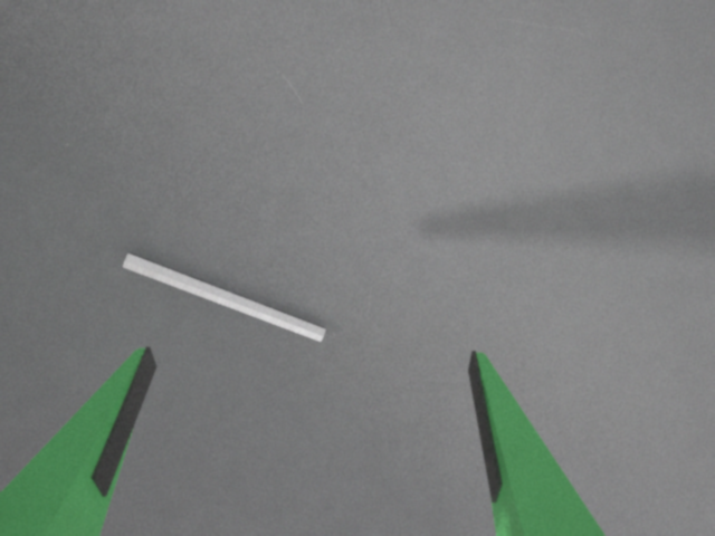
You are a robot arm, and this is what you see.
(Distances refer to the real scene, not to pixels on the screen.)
direct distance the spot at (230, 405)–the spot at (312, 373) - 43 mm
the spot at (187, 487) camera range - 278 mm
the spot at (312, 373) distance from viewpoint - 220 mm
farther from camera (the spot at (118, 329) vs the spot at (168, 465)) - The spot at (168, 465)
camera depth of the spot at (8, 132) - 158 mm
the spot at (230, 405) depth - 235 mm
the spot at (477, 468) range from camera - 258 mm
